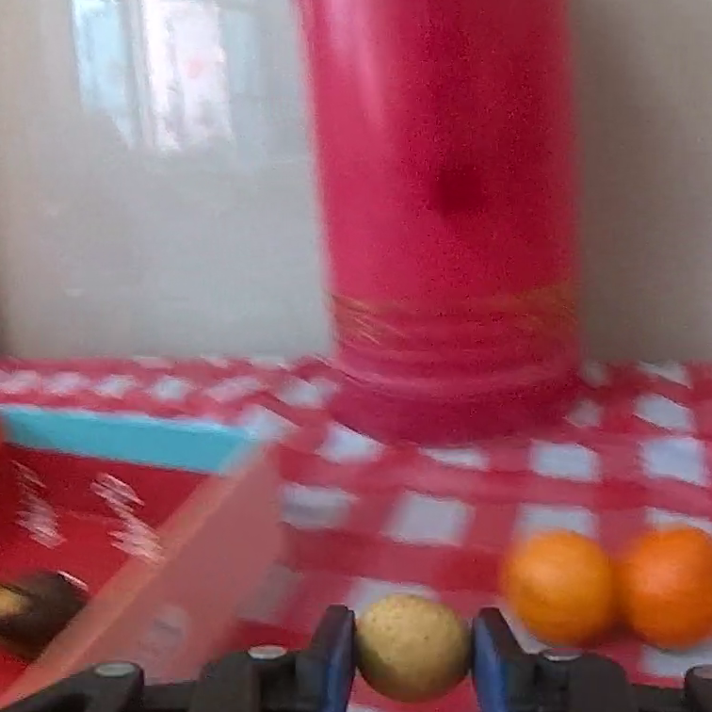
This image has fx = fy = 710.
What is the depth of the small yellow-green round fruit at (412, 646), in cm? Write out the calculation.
True span ≈ 1.9 cm
Edges: (412, 594), (412, 702)
Span in the image = 702 - 594 = 108 px
Depth = focal length × true span / span in the image = 710 × 1.9 / 108 = 12.5 cm
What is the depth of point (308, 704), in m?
0.09
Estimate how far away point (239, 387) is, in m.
0.42
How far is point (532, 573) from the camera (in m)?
0.21
